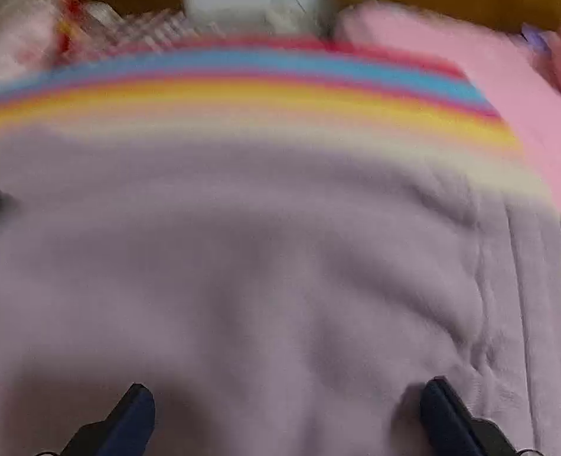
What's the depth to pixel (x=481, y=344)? around 12.4 cm
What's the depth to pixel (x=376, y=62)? around 37.4 cm
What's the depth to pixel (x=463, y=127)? around 27.6 cm
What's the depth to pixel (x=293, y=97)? around 29.7 cm
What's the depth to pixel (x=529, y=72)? around 75.3 cm
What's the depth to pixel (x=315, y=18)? around 125.5 cm
